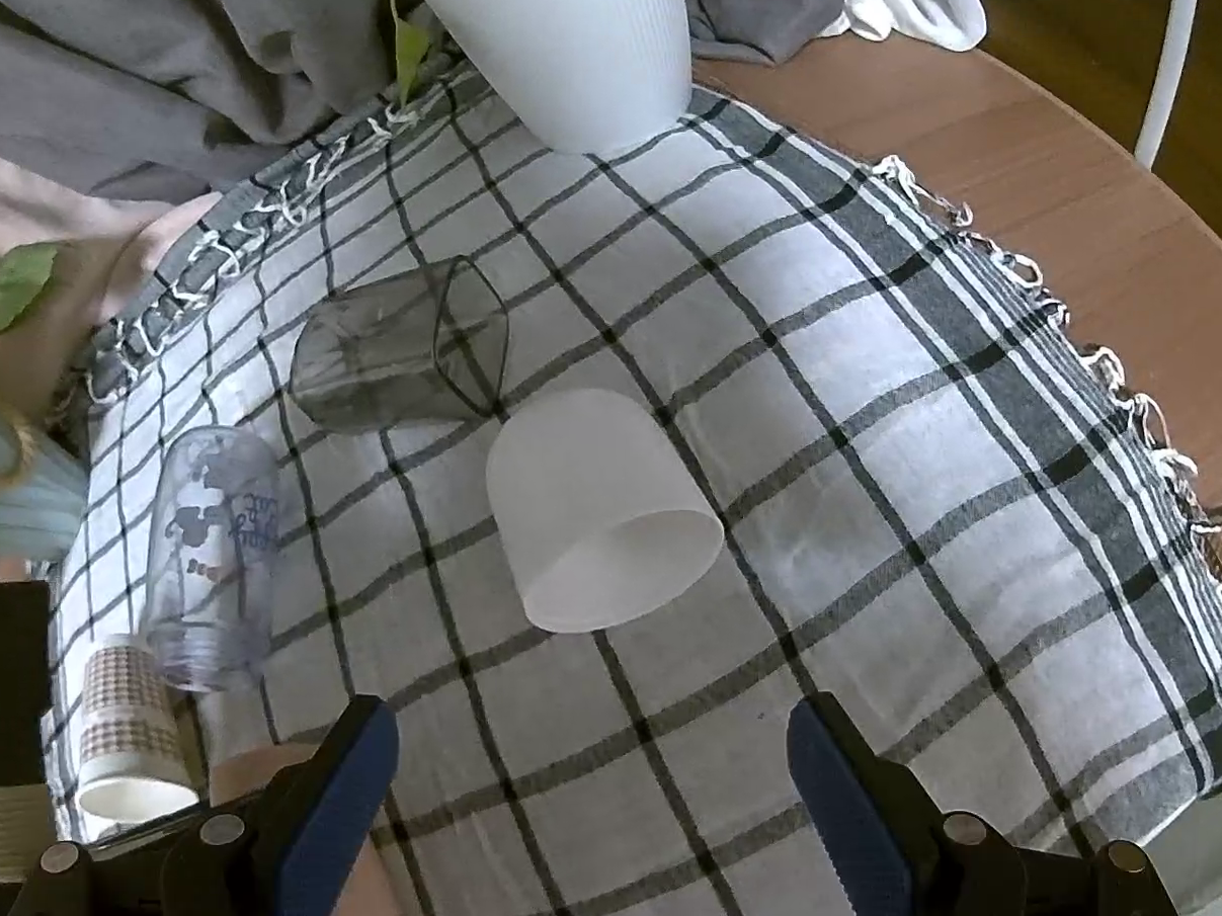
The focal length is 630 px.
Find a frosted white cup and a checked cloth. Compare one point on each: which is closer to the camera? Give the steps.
Frosted white cup: at (598, 515), depth ≈ 17.7 cm
Checked cloth: at (887, 470), depth ≈ 21.5 cm
Compare the depths: 17.7 < 21.5
Closer: frosted white cup
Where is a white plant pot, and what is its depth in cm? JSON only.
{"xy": [573, 14], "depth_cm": 22.6}
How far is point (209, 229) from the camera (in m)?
0.405
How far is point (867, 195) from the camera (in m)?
0.248
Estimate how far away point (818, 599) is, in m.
0.210
